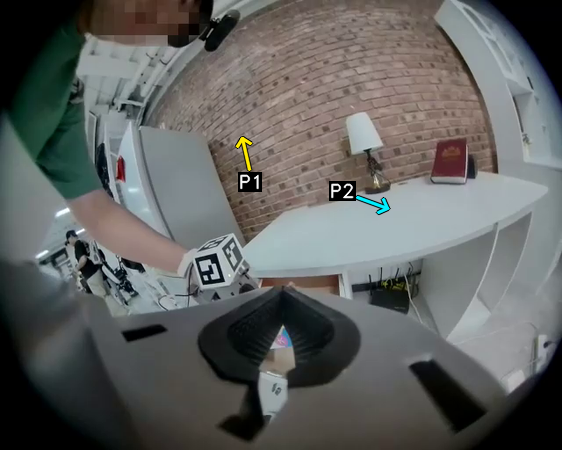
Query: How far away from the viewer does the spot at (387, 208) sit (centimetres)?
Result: Its depth is about 36.6 centimeters.
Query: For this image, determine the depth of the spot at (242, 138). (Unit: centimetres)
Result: About 81.0 centimeters from the camera.
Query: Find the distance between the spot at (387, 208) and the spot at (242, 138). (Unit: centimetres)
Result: 93.6 centimeters or so.
